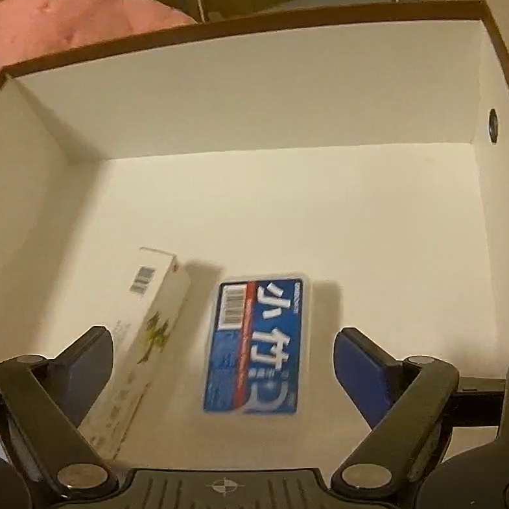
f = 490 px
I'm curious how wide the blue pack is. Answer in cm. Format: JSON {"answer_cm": 4.8}
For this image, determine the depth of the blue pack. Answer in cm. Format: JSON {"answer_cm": 25.1}
